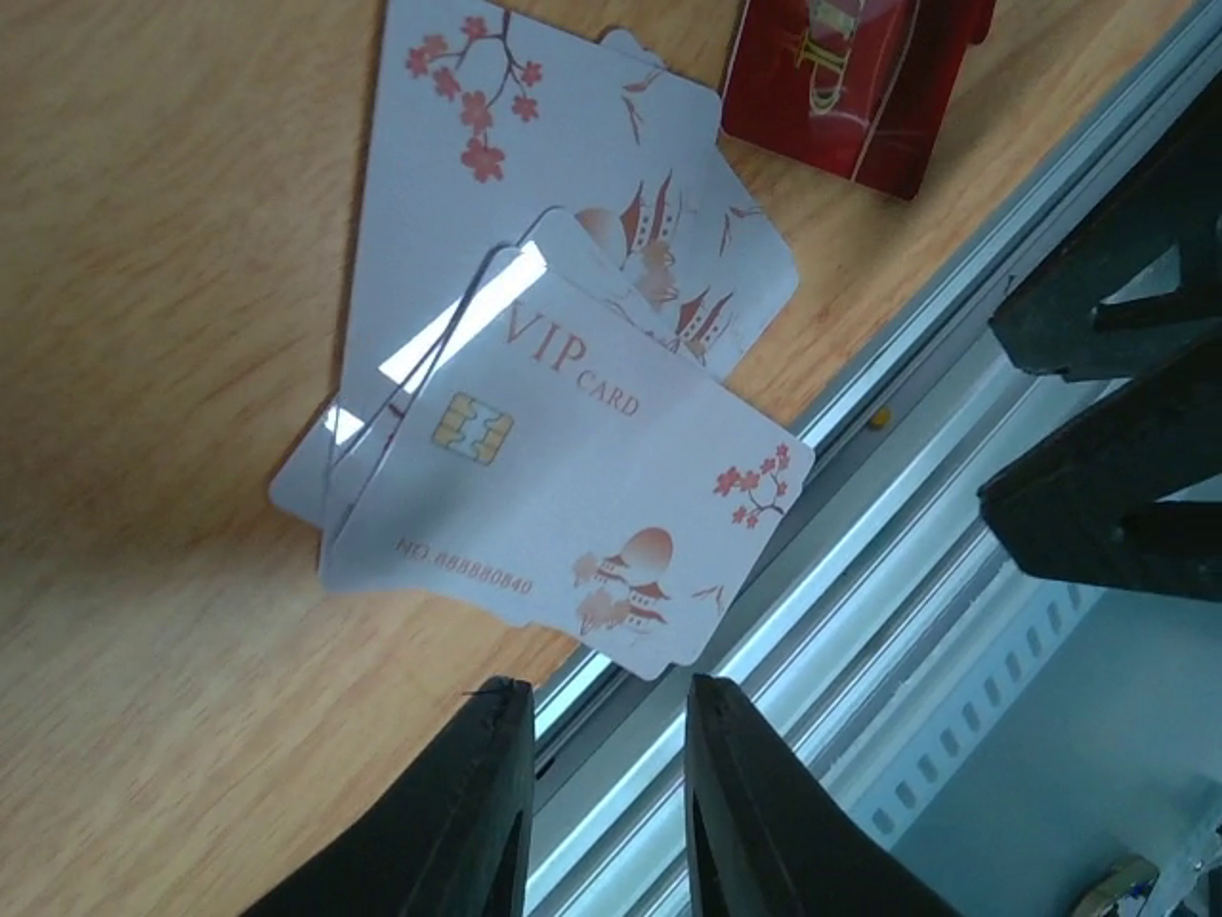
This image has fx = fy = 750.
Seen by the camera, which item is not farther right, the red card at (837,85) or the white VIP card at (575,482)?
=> the white VIP card
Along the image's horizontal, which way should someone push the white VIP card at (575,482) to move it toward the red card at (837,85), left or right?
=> right
